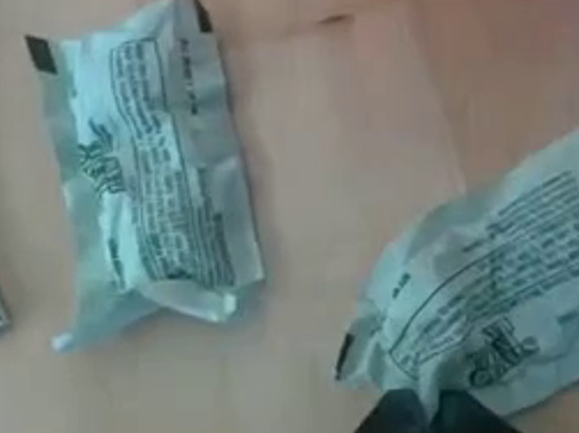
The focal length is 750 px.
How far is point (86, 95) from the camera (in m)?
0.12
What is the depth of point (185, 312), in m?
0.11
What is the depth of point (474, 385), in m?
0.11
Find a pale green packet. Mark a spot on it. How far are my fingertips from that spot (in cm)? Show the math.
Where the fingertips would meet: pixel (430, 424), depth ~ 11.0 cm
Pale green packet: pixel (527, 289), depth ~ 10.7 cm
Ahead = object depth - fingertip depth = 10.7 - 11.0 = -0.3 cm
Right of the fingertips ~ 1.4 cm
Down from the fingertips ~ -2.0 cm
Total distance = sqrt(ahead**2 + right**2 + down**2) = sqrt((-0.3)**2 + 1.4**2 + (-2.0)**2) = 2.5 cm
